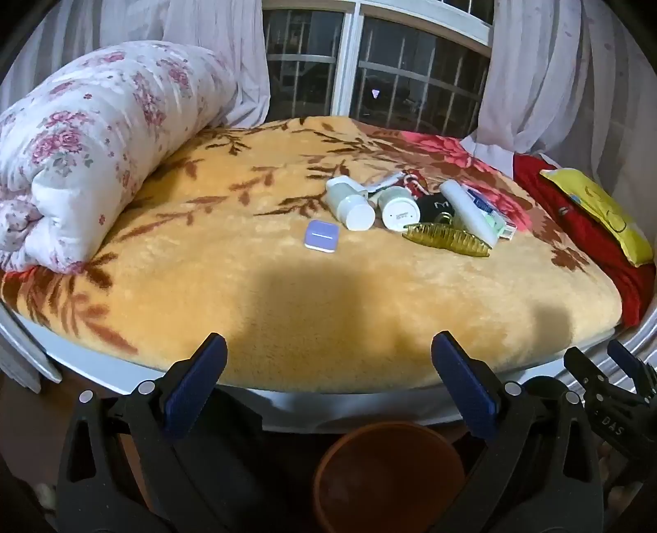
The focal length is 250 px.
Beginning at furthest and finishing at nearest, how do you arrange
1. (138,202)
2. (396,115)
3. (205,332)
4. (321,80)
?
1. (396,115)
2. (321,80)
3. (138,202)
4. (205,332)

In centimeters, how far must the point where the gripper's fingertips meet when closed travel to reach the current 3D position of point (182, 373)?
7.8

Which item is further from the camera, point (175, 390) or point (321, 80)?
point (321, 80)

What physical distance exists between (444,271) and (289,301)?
0.144m

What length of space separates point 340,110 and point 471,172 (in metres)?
0.405

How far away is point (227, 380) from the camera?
16.0 centimetres

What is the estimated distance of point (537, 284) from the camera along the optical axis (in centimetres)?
23.0

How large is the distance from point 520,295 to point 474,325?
0.084 m

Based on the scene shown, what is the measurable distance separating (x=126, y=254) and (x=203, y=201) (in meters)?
0.137

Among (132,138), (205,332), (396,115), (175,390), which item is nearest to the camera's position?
(175,390)

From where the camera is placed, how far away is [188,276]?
0.589 feet

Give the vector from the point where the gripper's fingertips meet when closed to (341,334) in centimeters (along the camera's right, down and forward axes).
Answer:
(0.8, 1.4, 4.6)

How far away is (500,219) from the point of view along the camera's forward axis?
32.6cm

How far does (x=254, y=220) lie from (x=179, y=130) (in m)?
0.262

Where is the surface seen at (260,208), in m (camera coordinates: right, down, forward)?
(-0.087, -0.072, 0.303)

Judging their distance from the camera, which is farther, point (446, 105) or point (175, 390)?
point (446, 105)

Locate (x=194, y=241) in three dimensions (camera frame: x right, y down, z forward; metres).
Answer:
(-0.132, -0.024, 0.220)

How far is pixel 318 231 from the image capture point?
0.233m

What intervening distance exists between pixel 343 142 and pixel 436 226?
15.45 inches

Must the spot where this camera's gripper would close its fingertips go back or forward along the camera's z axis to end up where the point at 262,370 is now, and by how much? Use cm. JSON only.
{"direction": "forward", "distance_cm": 3.2}

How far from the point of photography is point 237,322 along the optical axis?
170 millimetres

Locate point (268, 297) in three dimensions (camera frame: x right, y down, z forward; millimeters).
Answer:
(-46, 23, 186)

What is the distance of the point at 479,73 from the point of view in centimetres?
59.2

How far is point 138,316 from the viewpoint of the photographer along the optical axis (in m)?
0.153

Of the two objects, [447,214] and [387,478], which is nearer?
[447,214]

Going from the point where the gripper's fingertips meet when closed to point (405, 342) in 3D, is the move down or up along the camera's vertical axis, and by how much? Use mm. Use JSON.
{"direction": "down", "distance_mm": 22}

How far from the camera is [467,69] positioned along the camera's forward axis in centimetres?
59.2
